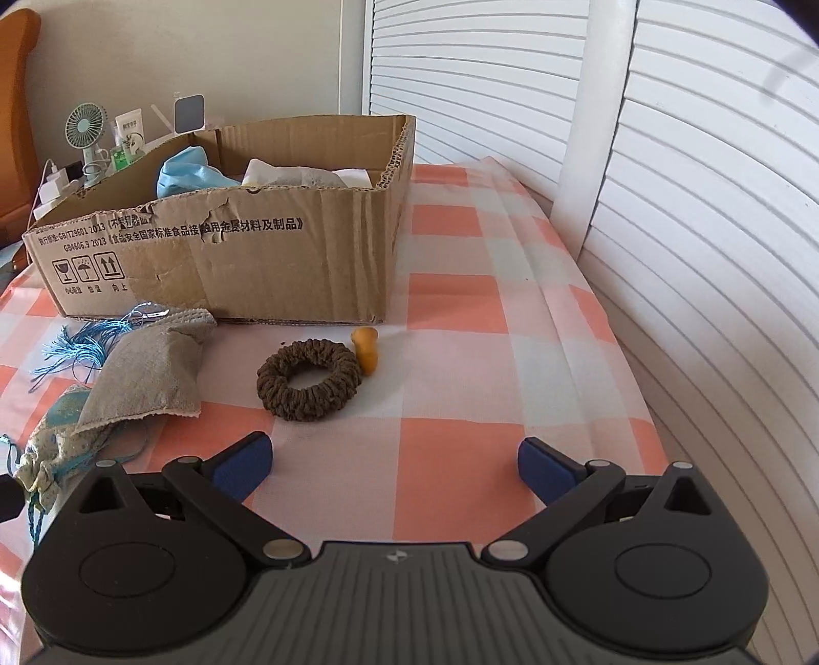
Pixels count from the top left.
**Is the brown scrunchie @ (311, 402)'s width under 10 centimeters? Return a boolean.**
true

